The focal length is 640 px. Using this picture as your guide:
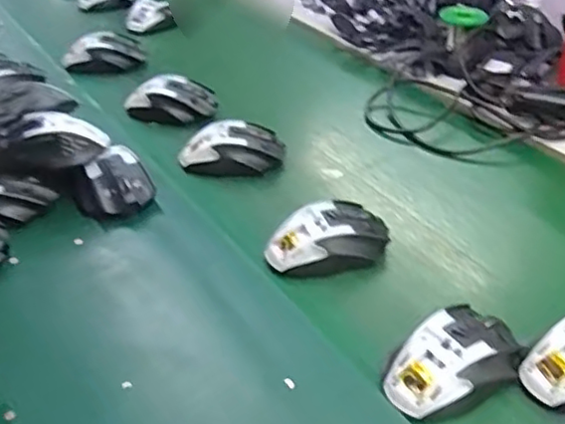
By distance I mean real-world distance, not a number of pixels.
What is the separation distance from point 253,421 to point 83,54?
670 mm

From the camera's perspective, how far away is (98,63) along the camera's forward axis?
0.976 metres

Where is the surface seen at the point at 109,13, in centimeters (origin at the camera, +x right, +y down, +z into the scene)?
(-31.5, -36.3, 121.3)

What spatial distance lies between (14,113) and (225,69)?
0.560m

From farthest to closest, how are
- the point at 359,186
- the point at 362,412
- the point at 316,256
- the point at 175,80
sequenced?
the point at 175,80 → the point at 359,186 → the point at 316,256 → the point at 362,412

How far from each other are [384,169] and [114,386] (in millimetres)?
385

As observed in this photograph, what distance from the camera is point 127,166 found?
660 mm

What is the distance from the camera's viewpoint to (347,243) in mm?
571

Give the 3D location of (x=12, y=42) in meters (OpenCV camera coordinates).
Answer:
(-0.420, -0.264, 1.041)

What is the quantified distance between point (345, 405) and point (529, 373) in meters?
0.140

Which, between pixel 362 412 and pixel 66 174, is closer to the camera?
pixel 362 412

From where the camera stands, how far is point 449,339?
459mm

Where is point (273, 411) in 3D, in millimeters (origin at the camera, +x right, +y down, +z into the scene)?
(-6, 146, 461)

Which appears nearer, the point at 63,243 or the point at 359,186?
the point at 63,243

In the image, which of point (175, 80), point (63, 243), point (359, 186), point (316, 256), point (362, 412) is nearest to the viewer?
point (362, 412)

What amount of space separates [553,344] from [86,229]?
0.437 meters

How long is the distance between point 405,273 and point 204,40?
0.729 meters

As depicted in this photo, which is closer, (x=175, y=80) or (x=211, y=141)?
(x=211, y=141)

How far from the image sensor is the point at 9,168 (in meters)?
0.655

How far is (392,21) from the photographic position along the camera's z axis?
3.467ft

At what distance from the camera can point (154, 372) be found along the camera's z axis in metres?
0.482

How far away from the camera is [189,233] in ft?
2.064

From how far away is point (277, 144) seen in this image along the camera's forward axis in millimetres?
743
